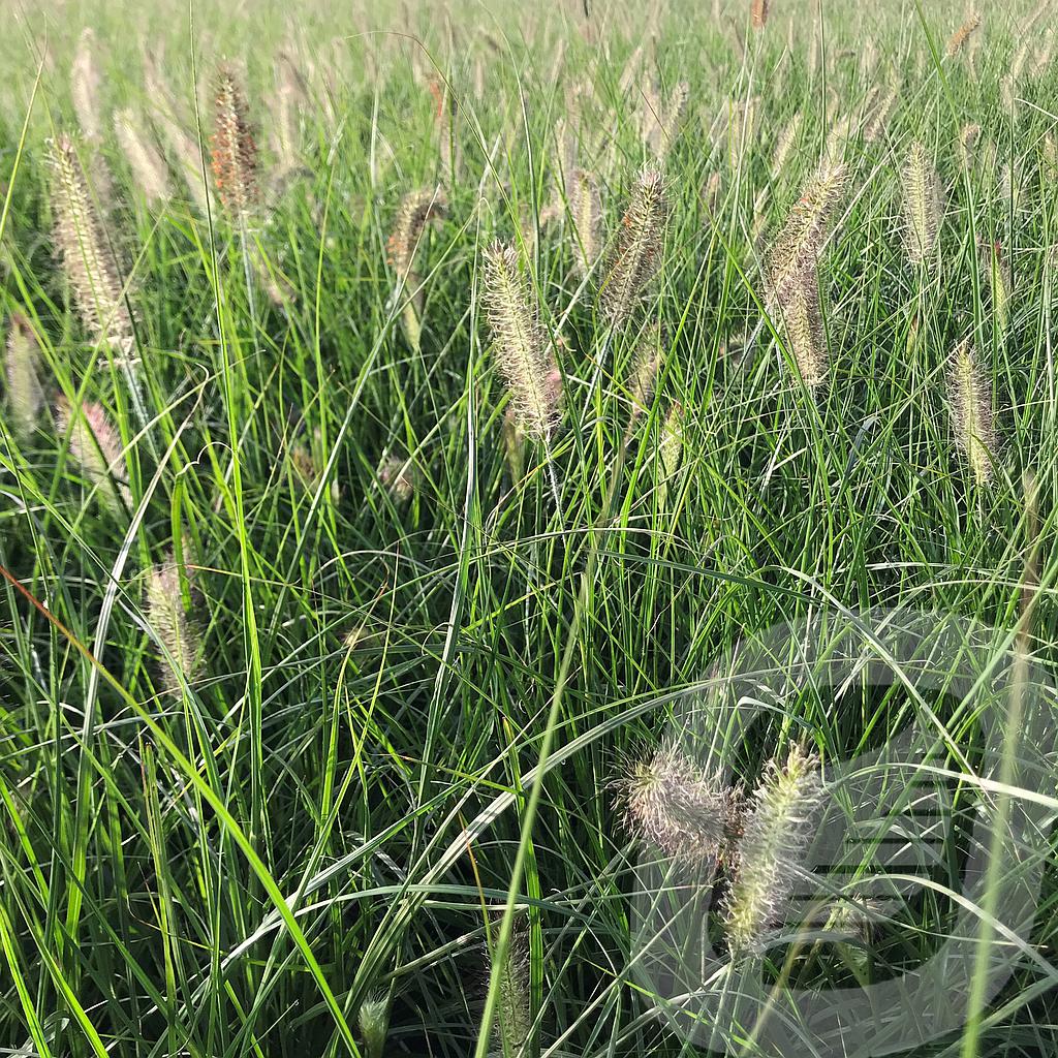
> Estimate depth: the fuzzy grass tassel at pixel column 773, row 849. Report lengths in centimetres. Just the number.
60.8
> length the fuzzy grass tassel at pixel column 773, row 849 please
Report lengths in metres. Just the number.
0.090
